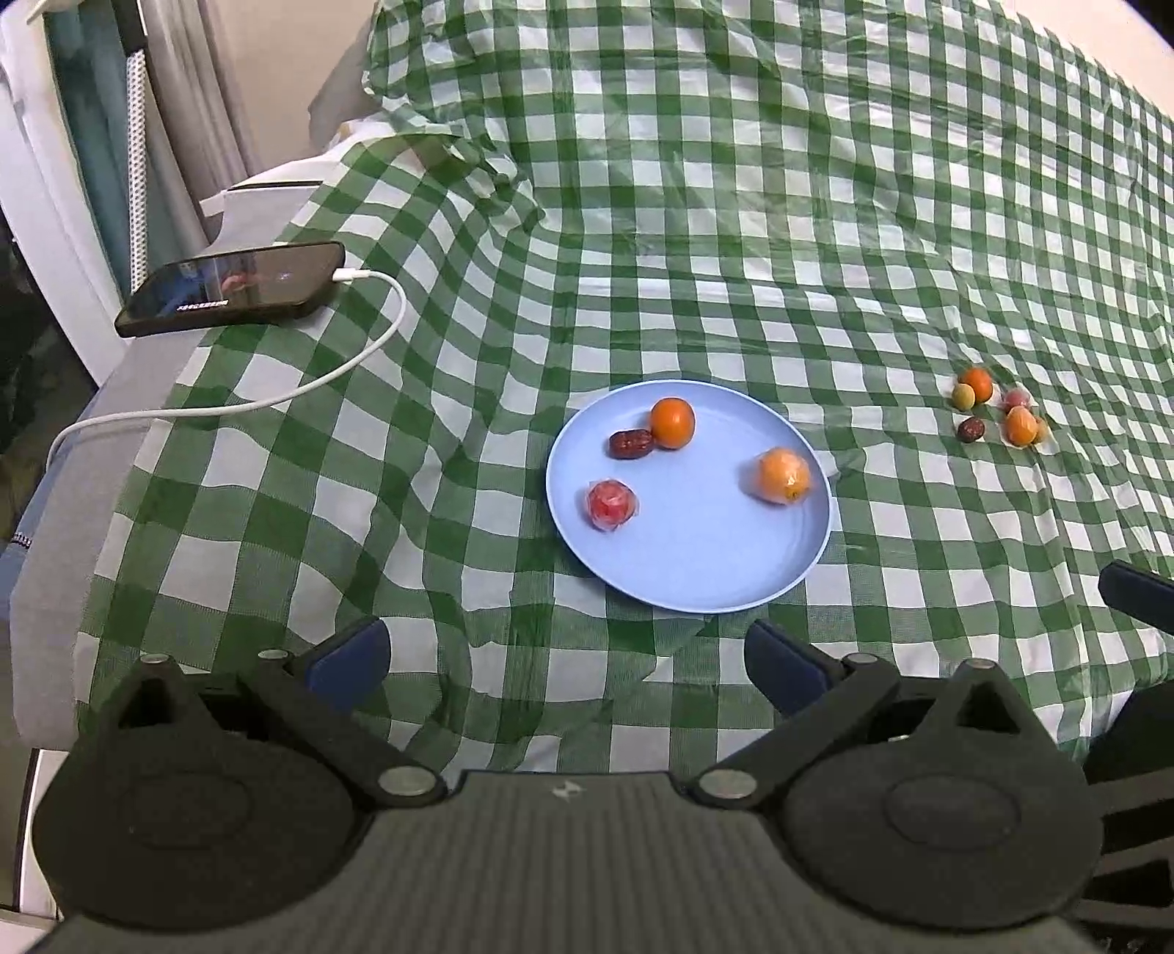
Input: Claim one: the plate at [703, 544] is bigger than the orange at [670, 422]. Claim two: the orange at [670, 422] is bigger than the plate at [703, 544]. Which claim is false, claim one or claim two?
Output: claim two
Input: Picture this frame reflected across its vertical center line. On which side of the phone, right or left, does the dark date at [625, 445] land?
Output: left
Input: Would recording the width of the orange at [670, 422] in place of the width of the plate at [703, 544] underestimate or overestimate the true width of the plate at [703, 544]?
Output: underestimate
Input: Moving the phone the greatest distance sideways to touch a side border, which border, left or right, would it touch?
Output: right
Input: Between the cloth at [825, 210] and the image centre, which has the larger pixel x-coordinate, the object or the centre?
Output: the object
